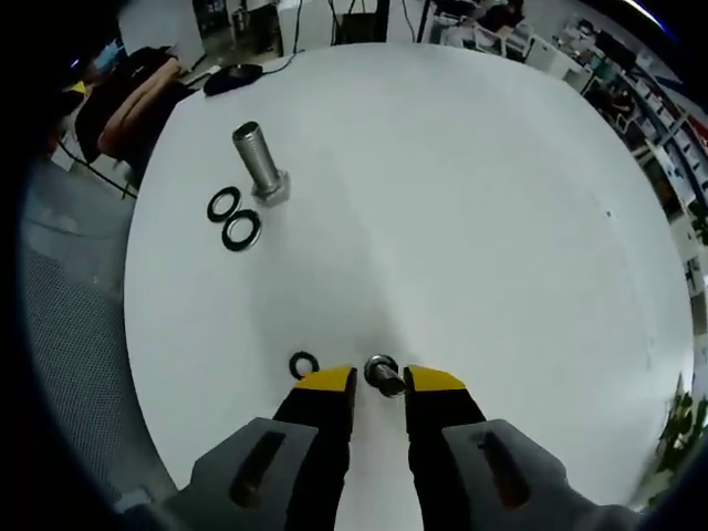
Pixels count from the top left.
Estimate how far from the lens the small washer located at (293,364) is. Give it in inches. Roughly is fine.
5

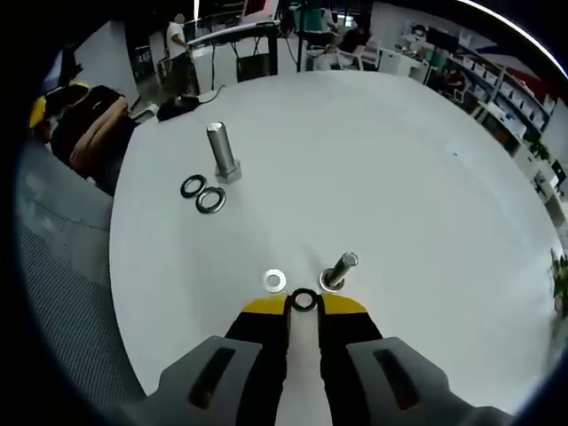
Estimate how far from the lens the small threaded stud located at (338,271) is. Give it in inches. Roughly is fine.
4

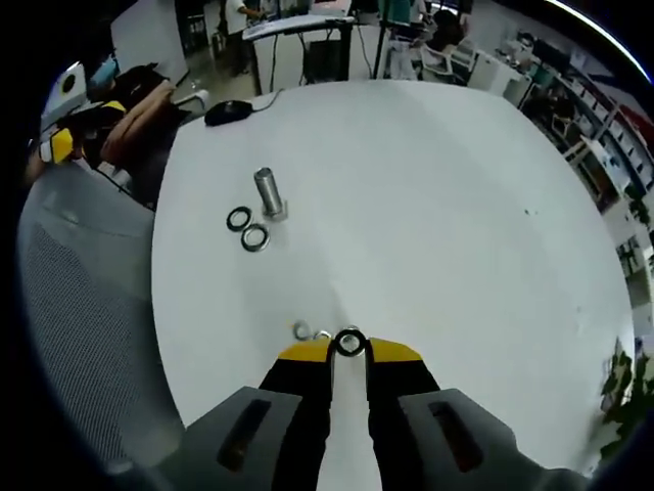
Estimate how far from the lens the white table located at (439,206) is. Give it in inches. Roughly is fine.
11

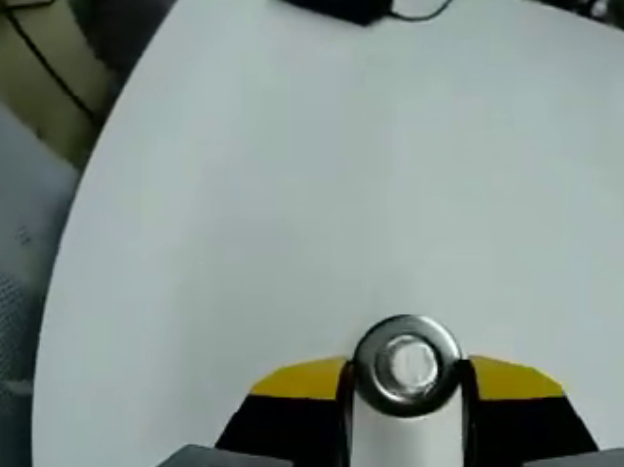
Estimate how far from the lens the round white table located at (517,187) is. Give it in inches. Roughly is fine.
9

